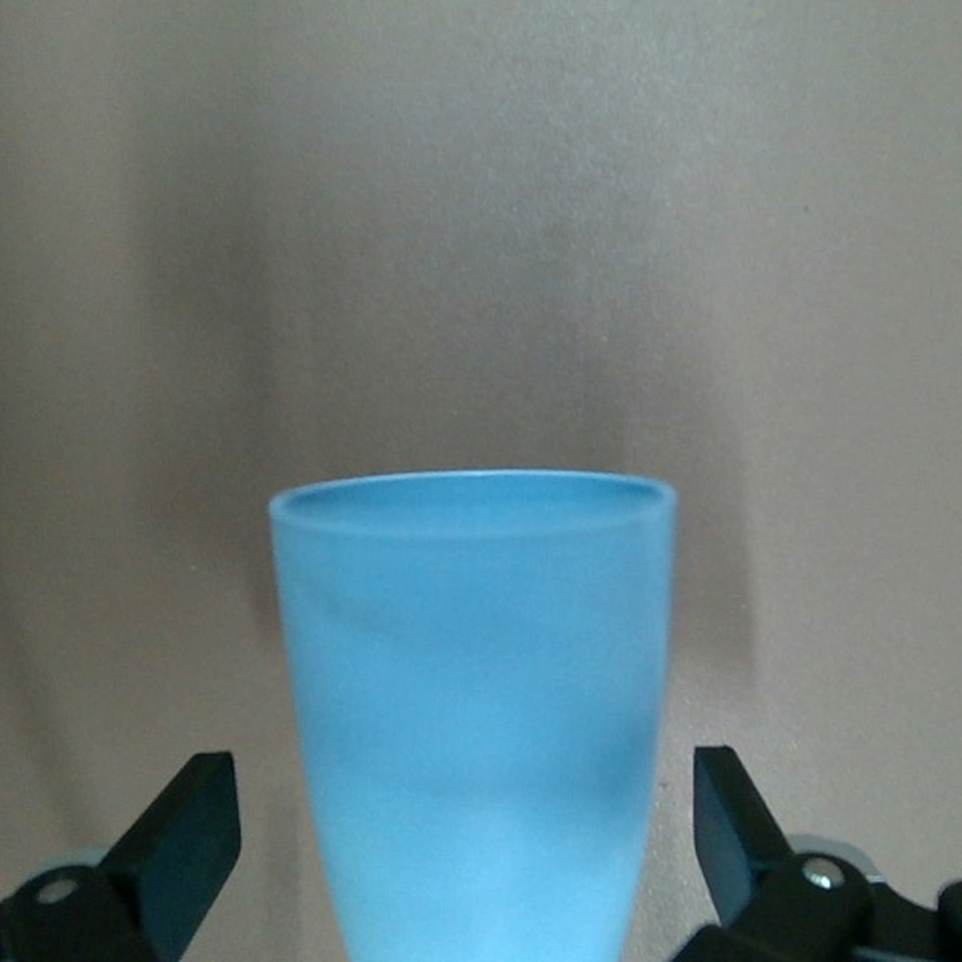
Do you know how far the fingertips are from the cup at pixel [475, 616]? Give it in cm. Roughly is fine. Approximately 5 centimeters.
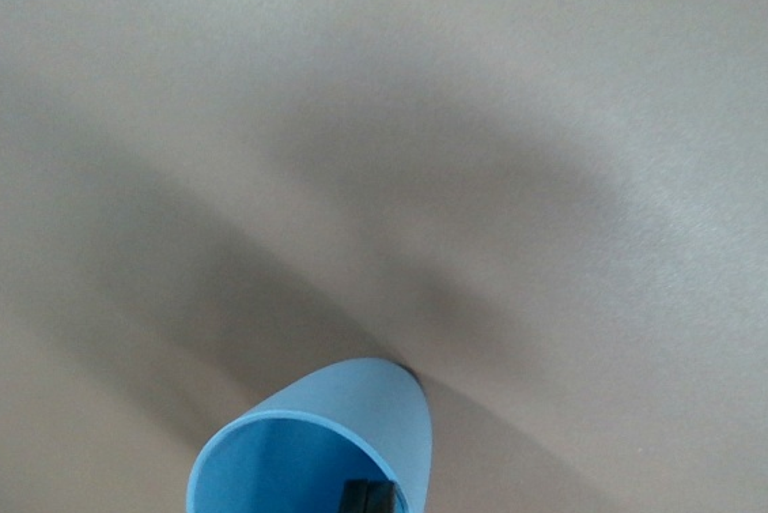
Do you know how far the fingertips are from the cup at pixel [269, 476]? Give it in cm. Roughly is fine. Approximately 7 centimeters.
